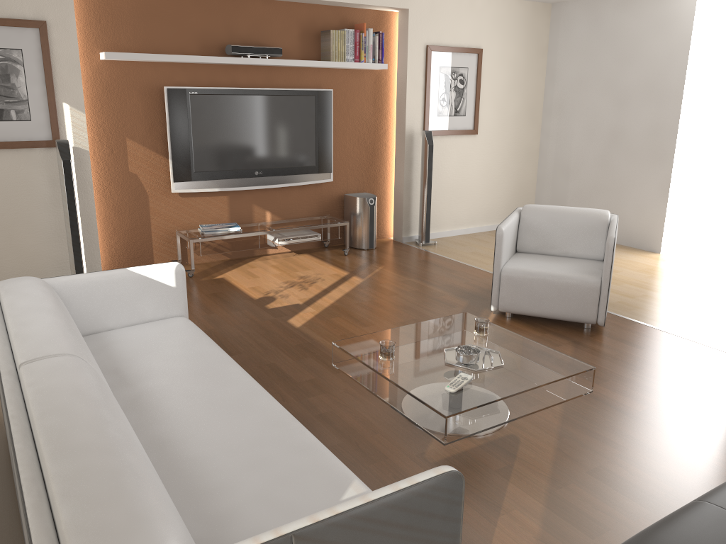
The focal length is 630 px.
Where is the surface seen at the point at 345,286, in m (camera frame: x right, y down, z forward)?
(-0.14, 0.12, 5.13)

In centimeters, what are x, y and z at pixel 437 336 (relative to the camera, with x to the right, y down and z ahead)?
(39, 34, 327)

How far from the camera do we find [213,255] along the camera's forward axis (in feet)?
19.2

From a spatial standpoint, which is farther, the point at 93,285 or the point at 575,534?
the point at 93,285

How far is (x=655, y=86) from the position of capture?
20.1 feet

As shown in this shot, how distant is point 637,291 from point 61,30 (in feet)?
15.8

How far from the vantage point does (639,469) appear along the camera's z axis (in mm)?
2649

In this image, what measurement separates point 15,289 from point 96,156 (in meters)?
2.75

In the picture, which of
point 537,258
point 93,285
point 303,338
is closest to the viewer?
point 93,285

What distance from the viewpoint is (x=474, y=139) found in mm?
6885

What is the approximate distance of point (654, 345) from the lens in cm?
399

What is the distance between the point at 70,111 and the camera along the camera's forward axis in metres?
4.70

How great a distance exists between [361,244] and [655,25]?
3530mm

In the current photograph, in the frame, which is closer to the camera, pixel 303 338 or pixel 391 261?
pixel 303 338

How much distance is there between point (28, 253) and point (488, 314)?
11.4ft

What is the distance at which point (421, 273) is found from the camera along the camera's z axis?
5519mm

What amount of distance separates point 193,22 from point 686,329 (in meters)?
4.49

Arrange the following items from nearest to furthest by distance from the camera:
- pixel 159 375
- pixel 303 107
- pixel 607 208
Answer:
pixel 159 375, pixel 303 107, pixel 607 208

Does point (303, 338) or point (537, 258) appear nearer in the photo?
point (303, 338)

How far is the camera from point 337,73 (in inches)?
240

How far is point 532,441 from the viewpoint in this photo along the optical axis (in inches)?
113

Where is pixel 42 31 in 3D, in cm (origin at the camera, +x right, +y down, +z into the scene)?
(-228, -171, 447)

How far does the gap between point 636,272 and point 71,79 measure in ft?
16.2
